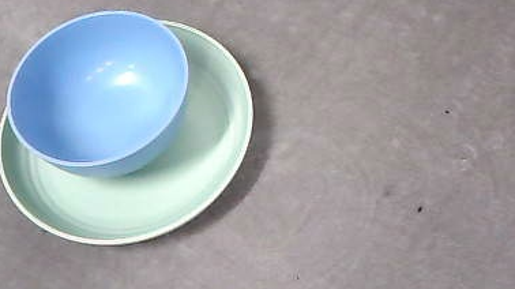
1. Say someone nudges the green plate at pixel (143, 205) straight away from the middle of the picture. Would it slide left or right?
left
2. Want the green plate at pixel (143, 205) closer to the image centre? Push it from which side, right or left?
left
